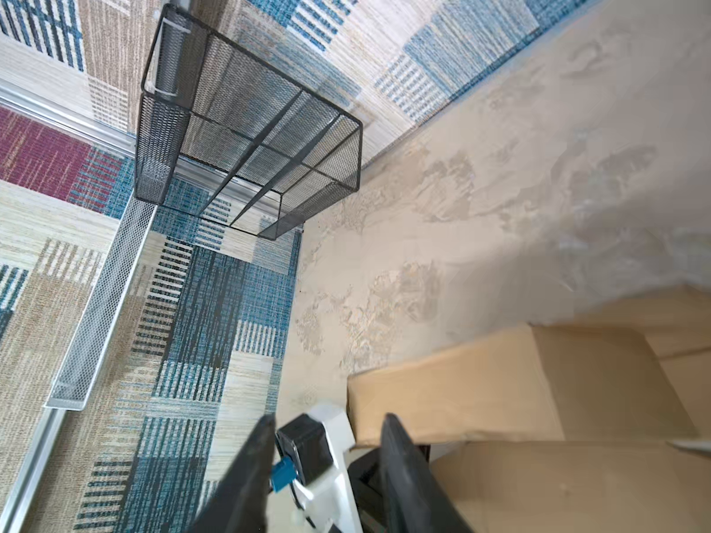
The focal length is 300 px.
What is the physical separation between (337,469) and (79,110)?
779 mm

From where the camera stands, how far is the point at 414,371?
0.193 m

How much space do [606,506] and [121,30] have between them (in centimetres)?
74.3

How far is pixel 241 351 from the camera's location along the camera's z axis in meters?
0.713

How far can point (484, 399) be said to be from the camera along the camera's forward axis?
0.157m

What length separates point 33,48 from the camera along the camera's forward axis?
1.443ft

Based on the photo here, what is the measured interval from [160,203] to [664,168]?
2.310 feet

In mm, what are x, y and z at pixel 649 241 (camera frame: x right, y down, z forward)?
(226, -18, 255)

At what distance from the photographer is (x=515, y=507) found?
27.2 centimetres

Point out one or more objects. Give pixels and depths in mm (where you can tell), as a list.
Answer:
- cardboard (505, 392): 151 mm
- black mesh shelf (251, 138)

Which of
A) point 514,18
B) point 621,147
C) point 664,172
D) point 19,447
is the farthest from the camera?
point 19,447

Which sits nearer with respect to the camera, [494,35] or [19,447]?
[494,35]

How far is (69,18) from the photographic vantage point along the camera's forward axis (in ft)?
1.305

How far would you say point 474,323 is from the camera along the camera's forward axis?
1.142ft

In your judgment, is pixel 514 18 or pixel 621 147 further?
pixel 514 18

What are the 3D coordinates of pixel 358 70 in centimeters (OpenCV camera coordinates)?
(0.3, -28.7, 46.8)

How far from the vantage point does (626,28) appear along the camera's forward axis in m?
0.311

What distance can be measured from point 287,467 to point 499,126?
416 millimetres
